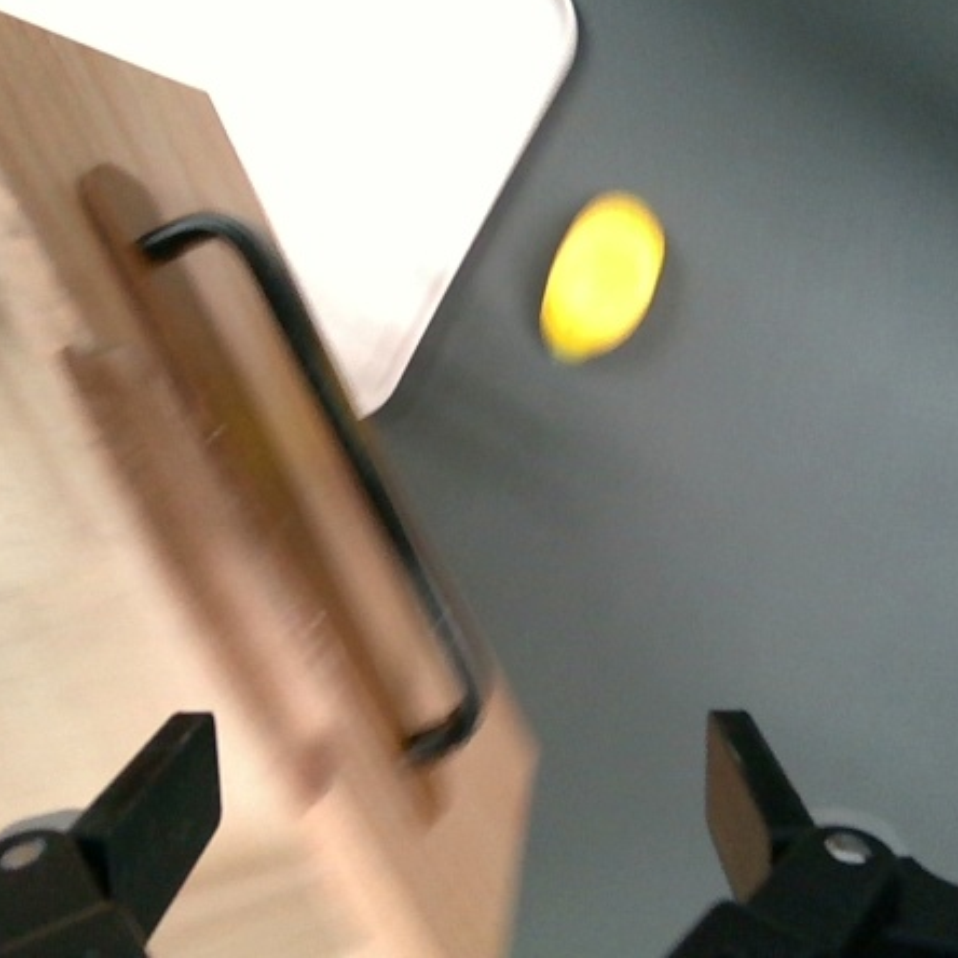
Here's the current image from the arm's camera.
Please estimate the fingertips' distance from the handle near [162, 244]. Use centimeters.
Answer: 12.3
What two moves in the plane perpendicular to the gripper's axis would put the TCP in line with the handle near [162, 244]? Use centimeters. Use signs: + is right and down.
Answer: [-6.8, -9.3]
